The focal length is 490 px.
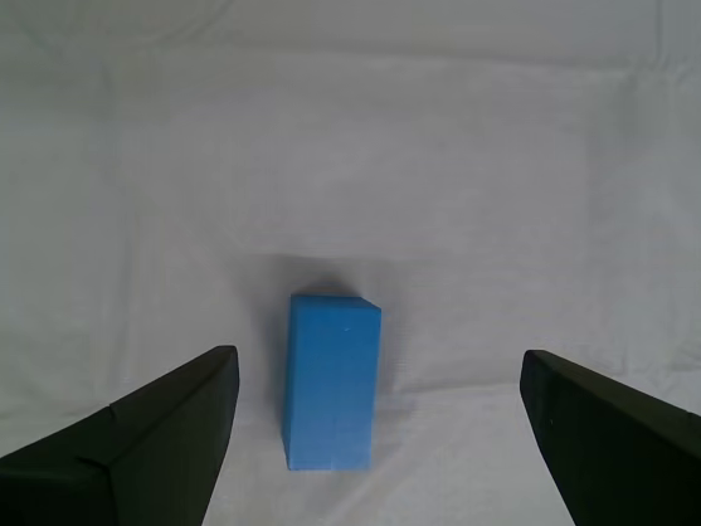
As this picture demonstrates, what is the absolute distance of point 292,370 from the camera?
0.227m

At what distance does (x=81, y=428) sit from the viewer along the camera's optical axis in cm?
6.5

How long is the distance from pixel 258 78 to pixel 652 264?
0.843 ft

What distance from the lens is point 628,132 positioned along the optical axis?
29.5cm

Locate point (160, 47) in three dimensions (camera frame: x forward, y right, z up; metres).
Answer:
(0.237, -0.092, 0.105)

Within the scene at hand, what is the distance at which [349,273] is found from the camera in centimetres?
26.5

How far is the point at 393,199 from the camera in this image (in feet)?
0.878

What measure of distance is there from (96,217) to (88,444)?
0.661 feet

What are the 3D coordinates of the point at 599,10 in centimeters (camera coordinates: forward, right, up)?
(28.9, 14.4, 14.6)

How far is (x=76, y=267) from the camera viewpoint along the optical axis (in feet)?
0.767

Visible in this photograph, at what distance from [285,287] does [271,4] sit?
0.144 m

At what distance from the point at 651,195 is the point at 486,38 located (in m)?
0.139

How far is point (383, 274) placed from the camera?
0.883ft

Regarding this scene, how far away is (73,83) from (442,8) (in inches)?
7.55

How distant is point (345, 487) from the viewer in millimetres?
272

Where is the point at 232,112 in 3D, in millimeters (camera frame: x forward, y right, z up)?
(246, -60, 76)

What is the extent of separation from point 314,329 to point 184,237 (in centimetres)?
8.4

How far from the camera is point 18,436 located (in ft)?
0.766
